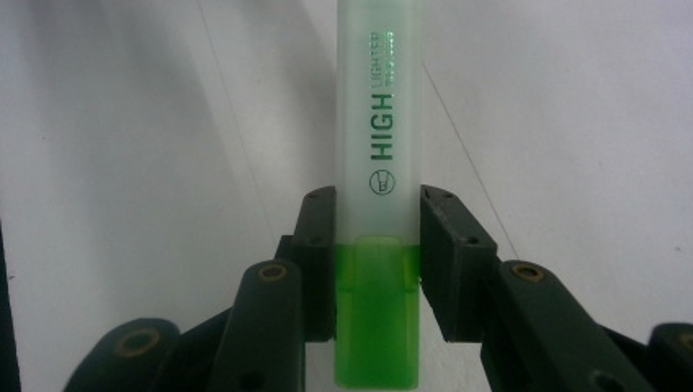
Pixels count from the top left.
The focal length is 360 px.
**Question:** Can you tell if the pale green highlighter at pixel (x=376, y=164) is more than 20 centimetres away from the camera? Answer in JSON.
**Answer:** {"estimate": false}

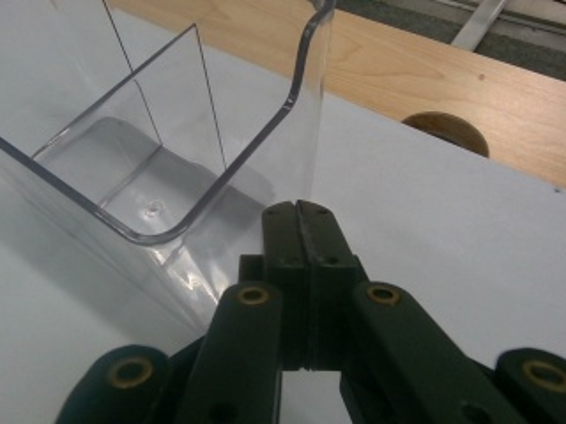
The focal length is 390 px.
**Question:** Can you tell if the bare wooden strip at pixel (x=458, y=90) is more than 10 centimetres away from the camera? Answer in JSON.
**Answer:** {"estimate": true}

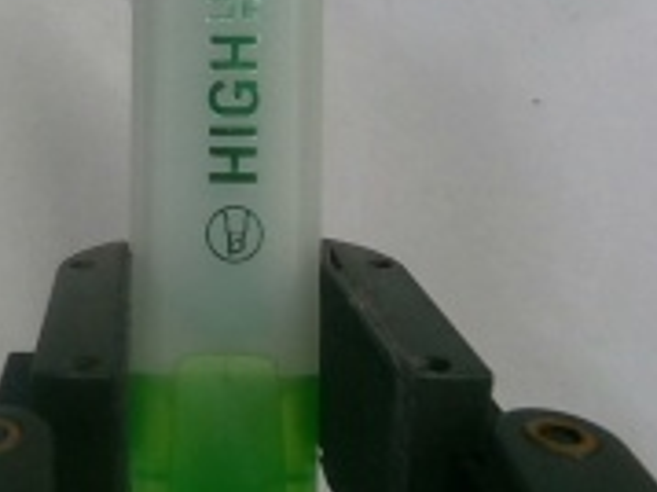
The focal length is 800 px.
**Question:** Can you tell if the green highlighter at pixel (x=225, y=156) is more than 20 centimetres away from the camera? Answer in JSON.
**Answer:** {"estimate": false}

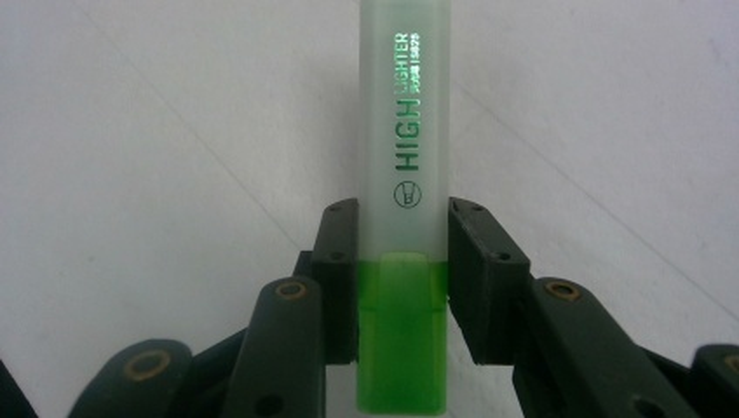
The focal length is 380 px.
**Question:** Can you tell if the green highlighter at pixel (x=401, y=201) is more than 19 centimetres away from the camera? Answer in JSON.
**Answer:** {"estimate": false}

